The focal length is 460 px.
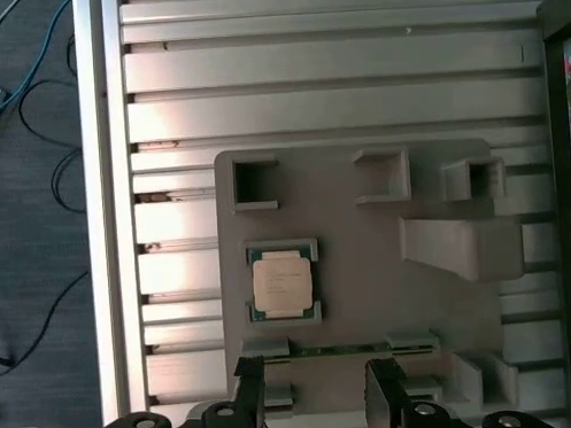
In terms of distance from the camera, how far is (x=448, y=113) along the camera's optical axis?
36.1 centimetres

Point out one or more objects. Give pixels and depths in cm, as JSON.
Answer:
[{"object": "grey tray", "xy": [383, 267], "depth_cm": 35.4}, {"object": "cpu", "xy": [283, 281], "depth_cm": 33.8}]

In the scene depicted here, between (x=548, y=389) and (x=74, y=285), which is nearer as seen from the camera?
(x=548, y=389)

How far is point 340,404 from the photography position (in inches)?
13.97

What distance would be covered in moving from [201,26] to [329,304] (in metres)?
0.241

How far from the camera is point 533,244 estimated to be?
1.190ft

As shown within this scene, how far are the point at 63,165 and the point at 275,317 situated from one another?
1023 mm

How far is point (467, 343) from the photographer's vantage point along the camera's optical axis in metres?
0.357

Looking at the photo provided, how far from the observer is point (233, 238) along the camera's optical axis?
351mm

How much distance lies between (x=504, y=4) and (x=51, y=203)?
1136mm

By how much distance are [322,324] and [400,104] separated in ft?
0.603

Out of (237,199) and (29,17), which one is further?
(29,17)

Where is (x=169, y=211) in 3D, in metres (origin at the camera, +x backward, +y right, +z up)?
(-0.357, -0.091, 0.002)

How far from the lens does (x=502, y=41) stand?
36.1 cm

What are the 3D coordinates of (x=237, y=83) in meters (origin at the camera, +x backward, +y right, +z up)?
(-0.357, -0.038, 0.104)

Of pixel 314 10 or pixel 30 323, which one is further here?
pixel 30 323

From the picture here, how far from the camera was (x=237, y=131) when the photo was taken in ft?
1.174

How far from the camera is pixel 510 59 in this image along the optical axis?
36.1 centimetres
